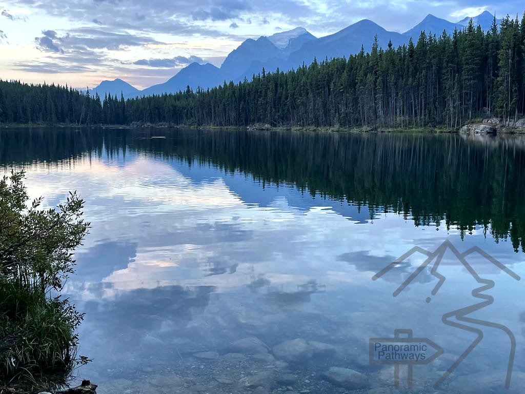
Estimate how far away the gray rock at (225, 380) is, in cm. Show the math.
Edges: (214, 378), (233, 381)
Real span ≈ 35.1 cm
Span in the image = sqrt((233 - 214)^2 + (381 - 378)^2) = 19 px
Focal length ≈ 470 px
Depth = focal length * real span / span in the image = 470 * 35.1 / 19 = 868.3 cm
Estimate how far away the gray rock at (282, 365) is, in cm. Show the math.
Edges: (274, 365), (289, 365)
Real span ≈ 29.1 cm
Span in the image = 289 - 274 = 15 px
Depth = focal length * real span / span in the image = 470 * 29.1 / 15 = 911.8 cm
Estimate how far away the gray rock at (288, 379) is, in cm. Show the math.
Edges: (276, 379), (297, 379)
Real span ≈ 37.3 cm
Span in the image = 297 - 276 = 21 px
Depth = focal length * real span / span in the image = 470 * 37.3 / 21 = 834.8 cm
